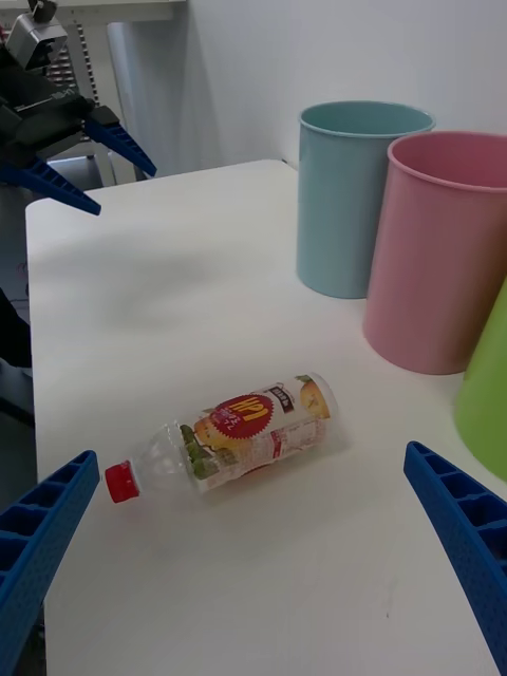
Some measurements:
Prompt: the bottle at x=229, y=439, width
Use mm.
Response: ~67 mm.

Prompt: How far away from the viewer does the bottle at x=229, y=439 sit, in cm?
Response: ~35.1 cm.

